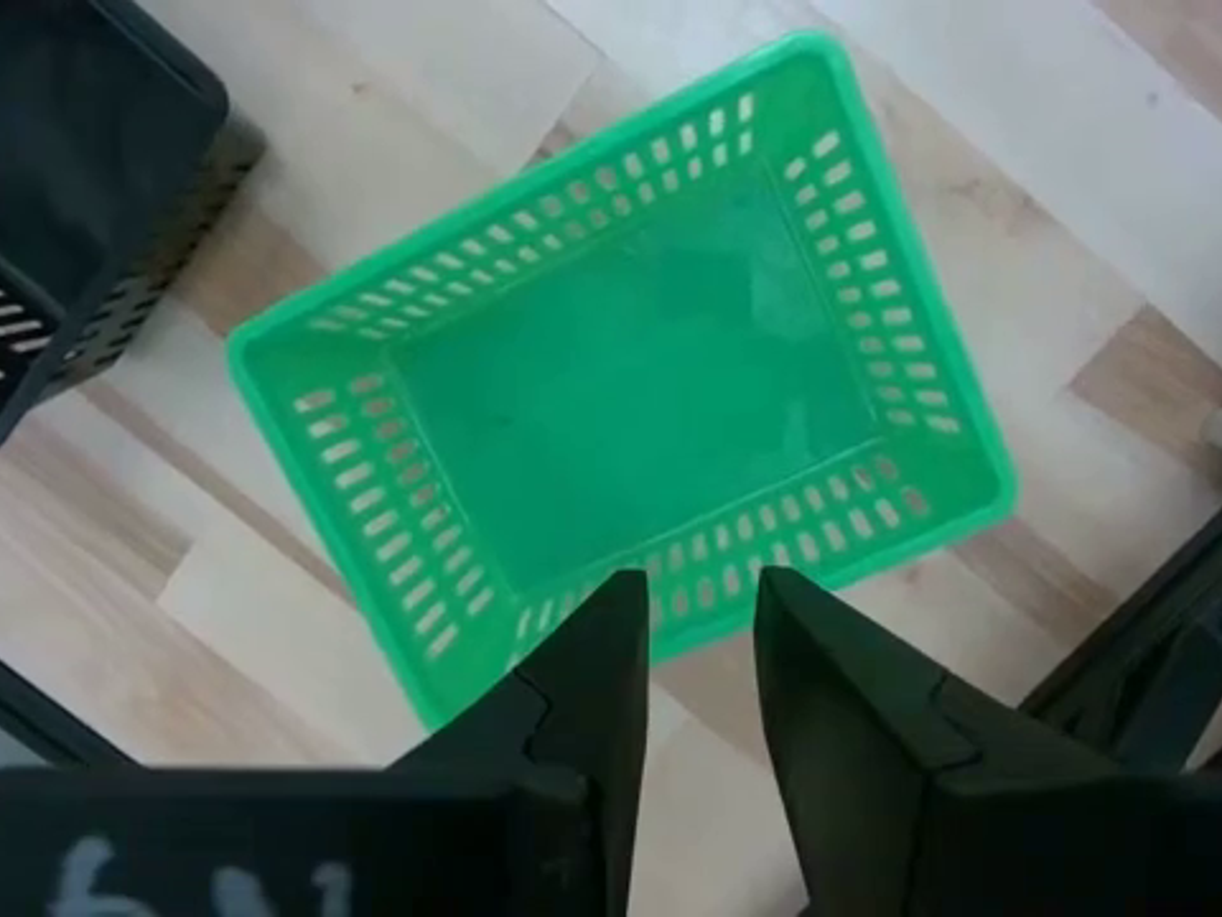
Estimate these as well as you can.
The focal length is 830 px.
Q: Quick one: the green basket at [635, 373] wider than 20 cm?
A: no
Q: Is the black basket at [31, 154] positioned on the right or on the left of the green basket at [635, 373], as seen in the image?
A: left
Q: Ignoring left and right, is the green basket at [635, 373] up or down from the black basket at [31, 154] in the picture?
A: down
